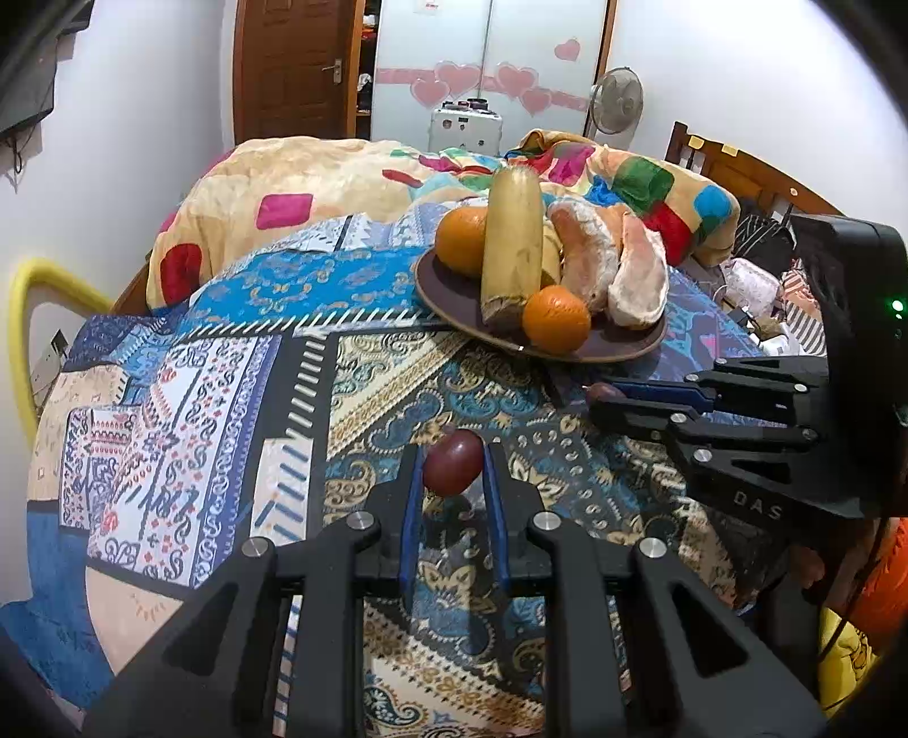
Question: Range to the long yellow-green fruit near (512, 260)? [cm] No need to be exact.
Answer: 19 cm

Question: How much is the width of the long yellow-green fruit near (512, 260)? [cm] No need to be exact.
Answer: 3 cm

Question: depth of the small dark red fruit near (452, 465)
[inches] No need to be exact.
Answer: 4 in

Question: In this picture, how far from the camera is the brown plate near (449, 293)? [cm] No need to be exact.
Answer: 25 cm

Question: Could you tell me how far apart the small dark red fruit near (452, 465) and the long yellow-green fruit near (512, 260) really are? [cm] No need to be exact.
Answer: 13 cm

